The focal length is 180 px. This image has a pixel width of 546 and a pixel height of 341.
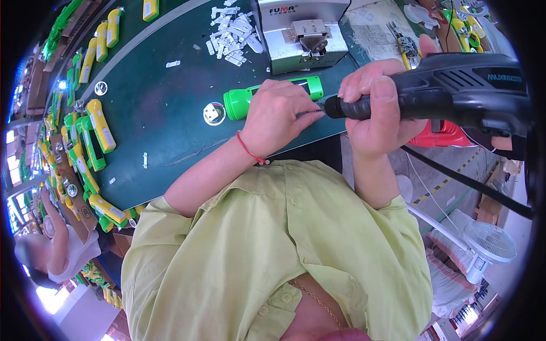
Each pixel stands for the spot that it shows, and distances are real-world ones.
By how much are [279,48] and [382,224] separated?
0.290 meters

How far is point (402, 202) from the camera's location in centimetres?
23.1

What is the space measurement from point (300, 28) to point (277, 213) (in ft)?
0.799

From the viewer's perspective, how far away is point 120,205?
0.365 m

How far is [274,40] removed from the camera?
20.2cm

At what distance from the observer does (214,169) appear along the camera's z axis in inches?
8.63

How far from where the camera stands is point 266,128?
0.197 metres

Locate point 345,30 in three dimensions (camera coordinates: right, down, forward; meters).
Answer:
(0.157, -0.288, 0.257)

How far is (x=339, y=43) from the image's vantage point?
199 millimetres

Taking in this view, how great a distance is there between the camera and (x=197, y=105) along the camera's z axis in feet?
0.985

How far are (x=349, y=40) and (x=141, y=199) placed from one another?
0.610m

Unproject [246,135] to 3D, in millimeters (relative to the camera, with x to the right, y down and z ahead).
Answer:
(-31, -38, 213)

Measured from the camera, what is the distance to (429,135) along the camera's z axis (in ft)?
2.376

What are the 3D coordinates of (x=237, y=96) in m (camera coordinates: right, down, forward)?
(-0.054, -0.111, 0.258)

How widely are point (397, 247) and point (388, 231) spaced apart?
29 mm

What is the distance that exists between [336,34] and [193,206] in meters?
0.334

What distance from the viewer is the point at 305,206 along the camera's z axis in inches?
8.35
